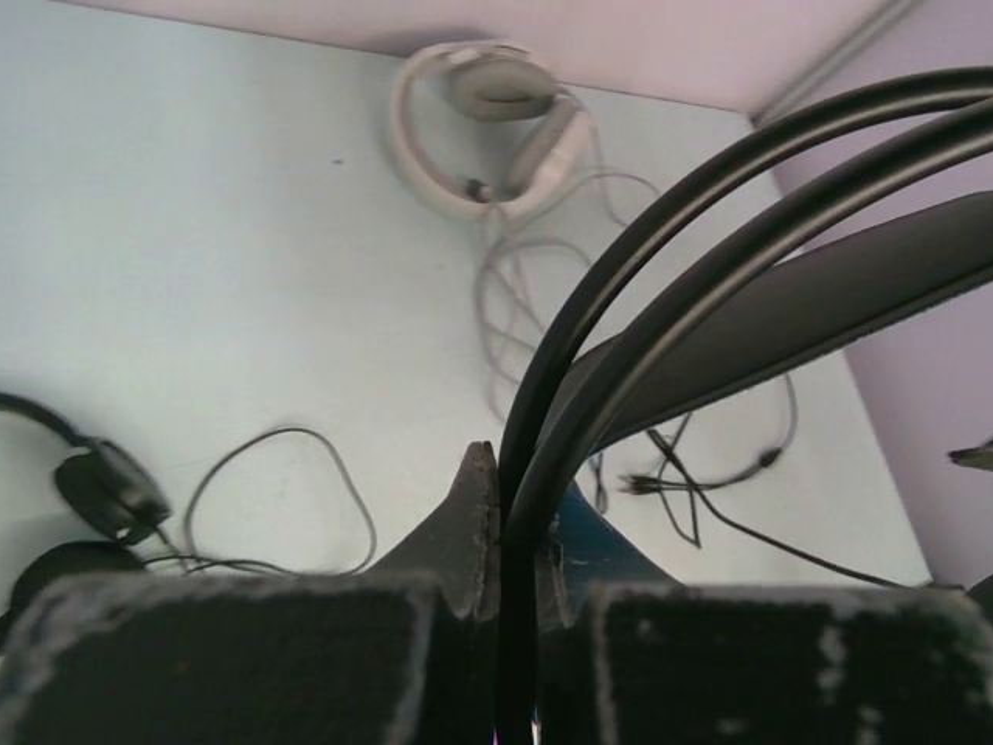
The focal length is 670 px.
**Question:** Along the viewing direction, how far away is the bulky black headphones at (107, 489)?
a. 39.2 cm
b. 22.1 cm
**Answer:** a.

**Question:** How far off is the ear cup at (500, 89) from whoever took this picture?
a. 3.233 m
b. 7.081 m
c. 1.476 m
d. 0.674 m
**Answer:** d.

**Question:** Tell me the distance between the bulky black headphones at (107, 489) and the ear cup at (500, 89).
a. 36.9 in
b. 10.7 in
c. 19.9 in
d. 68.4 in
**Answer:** c.

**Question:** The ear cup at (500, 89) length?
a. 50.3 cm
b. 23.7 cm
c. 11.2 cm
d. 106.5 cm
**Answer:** c.

